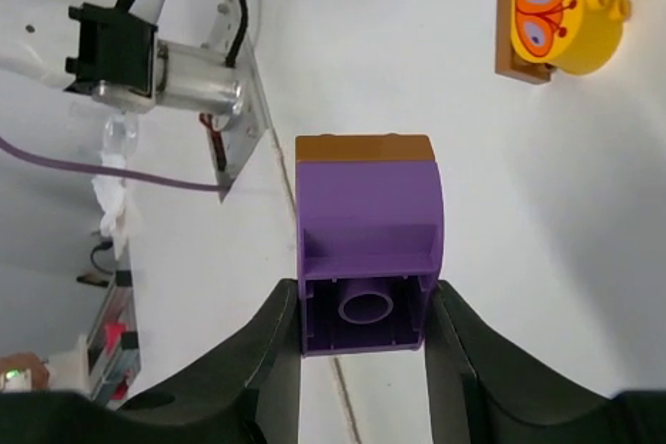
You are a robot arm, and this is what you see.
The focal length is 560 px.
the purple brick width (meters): 0.03
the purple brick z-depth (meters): 0.12
